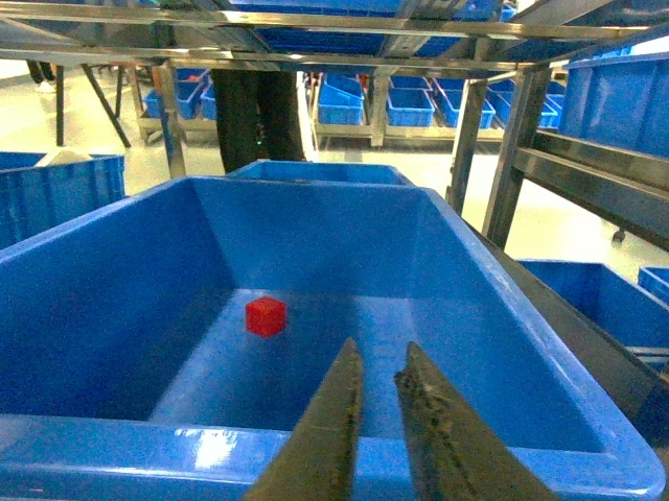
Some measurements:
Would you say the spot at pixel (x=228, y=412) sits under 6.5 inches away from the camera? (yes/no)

No

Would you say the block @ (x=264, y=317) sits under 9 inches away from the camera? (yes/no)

No

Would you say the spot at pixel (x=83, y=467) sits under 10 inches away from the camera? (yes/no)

Yes

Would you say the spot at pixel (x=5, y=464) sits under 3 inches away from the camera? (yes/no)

No

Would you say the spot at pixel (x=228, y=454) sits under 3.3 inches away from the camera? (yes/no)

No

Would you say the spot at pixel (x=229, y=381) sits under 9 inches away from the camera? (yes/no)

No

